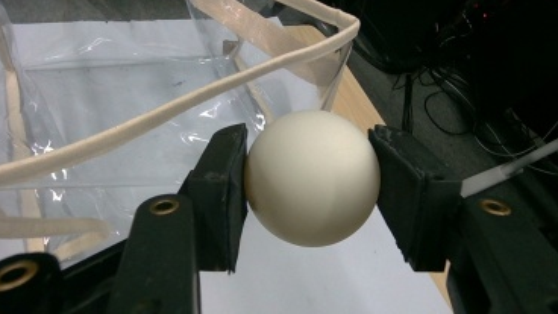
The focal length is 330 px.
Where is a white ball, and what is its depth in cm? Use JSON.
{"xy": [311, 182], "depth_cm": 8.2}
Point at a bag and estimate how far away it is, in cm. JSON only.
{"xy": [109, 75], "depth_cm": 36.4}
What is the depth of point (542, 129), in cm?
147.1
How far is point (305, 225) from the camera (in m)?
0.083
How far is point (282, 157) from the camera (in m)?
0.086
